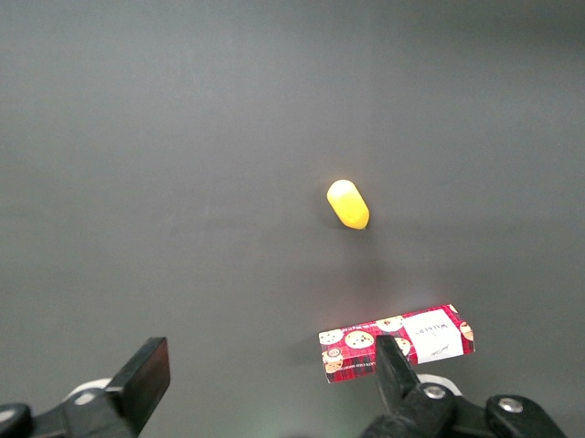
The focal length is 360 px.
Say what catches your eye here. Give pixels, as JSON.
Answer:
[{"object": "box", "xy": [401, 340]}]

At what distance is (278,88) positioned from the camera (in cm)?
53.8

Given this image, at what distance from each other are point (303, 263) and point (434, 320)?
235 mm

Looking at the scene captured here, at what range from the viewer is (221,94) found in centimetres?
54.1

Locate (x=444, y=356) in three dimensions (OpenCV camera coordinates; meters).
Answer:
(0.232, 0.206, 0.547)

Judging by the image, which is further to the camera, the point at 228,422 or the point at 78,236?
the point at 228,422

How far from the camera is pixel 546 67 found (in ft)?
1.765

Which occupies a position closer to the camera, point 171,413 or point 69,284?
point 69,284

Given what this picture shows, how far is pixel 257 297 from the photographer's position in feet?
2.022

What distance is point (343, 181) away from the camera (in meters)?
0.563

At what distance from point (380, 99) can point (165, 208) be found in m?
0.384

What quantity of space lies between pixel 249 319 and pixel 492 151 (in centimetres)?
49.3

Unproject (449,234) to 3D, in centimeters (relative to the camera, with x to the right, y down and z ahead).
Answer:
(25.9, 1.9, 59.3)

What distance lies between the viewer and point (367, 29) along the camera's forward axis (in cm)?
52.0

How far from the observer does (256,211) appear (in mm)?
584

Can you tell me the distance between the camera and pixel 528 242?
0.597 meters

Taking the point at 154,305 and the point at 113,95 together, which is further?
the point at 154,305

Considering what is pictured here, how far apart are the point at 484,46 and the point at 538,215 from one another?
0.945 feet
